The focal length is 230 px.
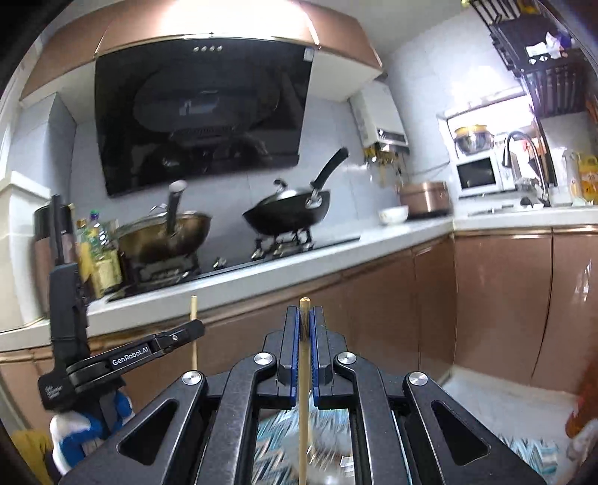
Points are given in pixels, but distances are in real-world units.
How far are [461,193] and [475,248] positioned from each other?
0.645m

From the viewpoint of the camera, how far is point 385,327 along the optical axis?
24.53 inches

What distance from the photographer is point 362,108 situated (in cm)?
120.9

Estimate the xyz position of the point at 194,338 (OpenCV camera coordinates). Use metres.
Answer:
(-0.109, 0.084, 0.201)

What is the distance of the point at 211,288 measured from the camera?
40.2 centimetres

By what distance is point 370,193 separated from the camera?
4.440 feet

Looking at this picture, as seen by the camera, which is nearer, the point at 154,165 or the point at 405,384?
the point at 405,384

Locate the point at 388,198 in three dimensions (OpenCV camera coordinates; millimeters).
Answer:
(558, -367, 1425)

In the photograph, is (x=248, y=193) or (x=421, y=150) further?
(x=421, y=150)

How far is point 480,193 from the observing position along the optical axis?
1048 millimetres

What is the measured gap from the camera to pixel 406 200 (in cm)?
128.4

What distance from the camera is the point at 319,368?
74mm

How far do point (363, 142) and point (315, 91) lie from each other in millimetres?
441

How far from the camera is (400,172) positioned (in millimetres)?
1470

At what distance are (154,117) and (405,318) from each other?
41.33 inches

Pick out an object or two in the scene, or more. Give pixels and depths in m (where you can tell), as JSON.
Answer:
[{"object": "brass-coloured pan", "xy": [164, 235], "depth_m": 0.512}, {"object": "black wok", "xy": [287, 214], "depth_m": 0.704}, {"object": "white countertop", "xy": [373, 238], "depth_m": 0.602}, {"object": "blue-and-white zigzag cloth", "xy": [276, 425], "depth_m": 0.406}, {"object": "blue-and-white glove", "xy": [74, 432]}]

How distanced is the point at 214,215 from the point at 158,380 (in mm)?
747

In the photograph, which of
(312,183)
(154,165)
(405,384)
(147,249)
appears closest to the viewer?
(405,384)
